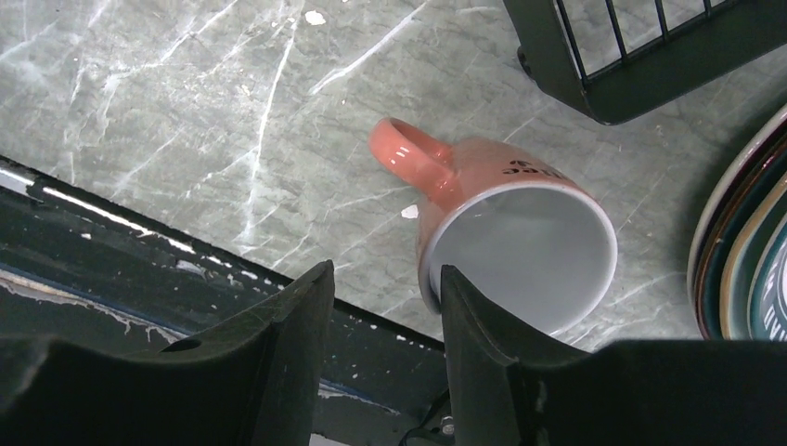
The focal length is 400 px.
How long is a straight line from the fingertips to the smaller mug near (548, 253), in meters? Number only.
0.069
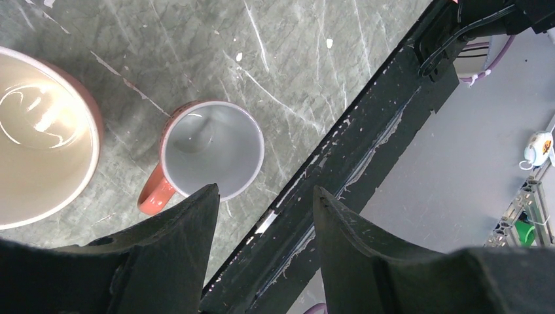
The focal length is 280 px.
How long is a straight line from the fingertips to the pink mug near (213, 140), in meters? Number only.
0.132
